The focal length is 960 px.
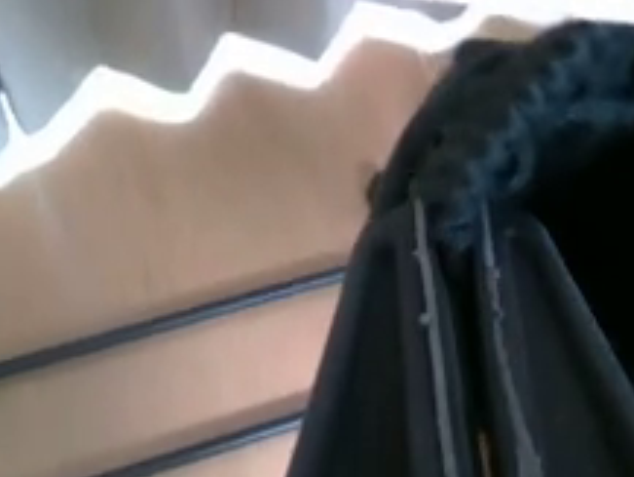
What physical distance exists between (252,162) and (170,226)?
0.500 feet

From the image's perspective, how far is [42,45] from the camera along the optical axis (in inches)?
45.58

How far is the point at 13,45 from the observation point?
1.14m

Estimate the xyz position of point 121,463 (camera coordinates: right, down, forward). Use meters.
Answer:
(-0.238, 0.276, 1.170)

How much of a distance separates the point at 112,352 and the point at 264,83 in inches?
18.20

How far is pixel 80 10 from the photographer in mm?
1137

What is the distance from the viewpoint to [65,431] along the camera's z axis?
3.873 feet

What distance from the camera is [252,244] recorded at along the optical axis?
1318 millimetres

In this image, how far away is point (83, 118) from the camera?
1315mm

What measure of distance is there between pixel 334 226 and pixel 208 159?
0.666ft

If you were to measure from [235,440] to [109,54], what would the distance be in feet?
1.69

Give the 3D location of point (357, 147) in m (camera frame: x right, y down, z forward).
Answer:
(0.061, -0.132, 1.397)

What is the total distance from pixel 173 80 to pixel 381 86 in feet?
1.07

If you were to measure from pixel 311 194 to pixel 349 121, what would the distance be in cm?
13.8

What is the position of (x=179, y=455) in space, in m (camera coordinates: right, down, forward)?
(-0.168, 0.267, 1.173)

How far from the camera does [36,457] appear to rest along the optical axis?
116.3 cm

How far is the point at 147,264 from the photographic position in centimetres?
128.9

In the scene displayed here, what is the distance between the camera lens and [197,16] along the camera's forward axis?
1.21 meters
